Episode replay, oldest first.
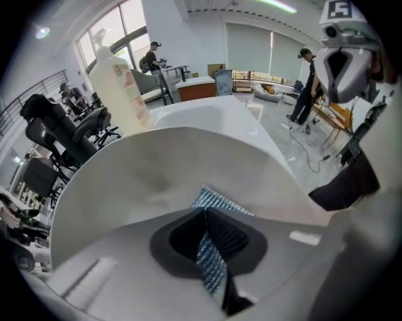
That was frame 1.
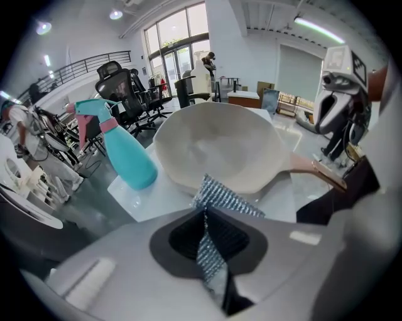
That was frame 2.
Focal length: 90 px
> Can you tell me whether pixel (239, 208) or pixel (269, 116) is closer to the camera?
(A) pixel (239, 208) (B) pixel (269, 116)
A
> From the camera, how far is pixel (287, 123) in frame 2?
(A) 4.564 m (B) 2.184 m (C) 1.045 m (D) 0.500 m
B
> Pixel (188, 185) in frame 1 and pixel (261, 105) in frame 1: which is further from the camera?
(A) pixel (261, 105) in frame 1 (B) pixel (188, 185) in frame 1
A
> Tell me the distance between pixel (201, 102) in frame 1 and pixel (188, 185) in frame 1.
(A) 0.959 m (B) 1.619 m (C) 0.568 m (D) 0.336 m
D
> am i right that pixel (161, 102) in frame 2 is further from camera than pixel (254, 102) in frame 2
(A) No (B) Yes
B
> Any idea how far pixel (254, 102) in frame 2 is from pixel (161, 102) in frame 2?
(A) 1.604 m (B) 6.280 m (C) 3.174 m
A
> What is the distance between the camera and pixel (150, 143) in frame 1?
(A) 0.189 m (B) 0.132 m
B
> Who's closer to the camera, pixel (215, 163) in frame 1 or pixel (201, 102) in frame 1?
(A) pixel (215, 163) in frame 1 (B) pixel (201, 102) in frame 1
A
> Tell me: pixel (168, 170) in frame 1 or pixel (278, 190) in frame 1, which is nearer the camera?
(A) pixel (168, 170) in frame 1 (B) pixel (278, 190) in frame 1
B
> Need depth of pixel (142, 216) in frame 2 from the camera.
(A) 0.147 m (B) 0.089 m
A
